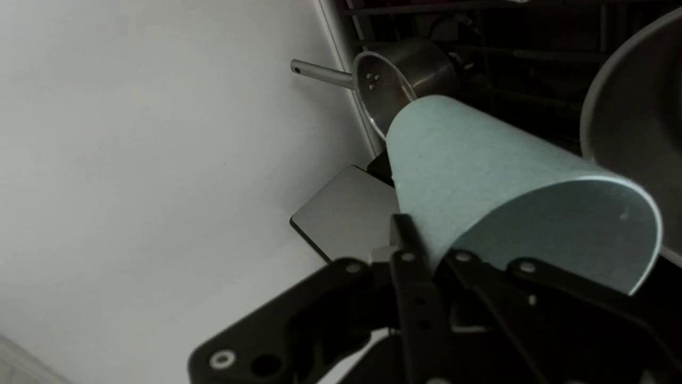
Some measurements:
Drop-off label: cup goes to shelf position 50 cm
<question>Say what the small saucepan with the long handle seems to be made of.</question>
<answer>Shiny metal, likely steel</answer>
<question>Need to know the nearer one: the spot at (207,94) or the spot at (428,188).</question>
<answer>the spot at (428,188)</answer>
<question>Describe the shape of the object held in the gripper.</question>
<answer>A hollow, tapered cylinder</answer>
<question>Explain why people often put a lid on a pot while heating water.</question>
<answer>A lid traps heat and steam, so the water boils faster and uses less energy.</answer>
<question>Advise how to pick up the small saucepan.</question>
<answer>Grip it firmly by its long handle and keep it level in case there is something inside.</answer>
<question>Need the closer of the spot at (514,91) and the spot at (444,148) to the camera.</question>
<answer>the spot at (444,148)</answer>
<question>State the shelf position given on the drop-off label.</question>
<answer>50 cm</answer>
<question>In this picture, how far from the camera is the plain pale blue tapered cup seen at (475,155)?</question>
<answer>14.9 cm</answer>
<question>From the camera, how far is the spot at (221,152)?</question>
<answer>66.0 cm</answer>
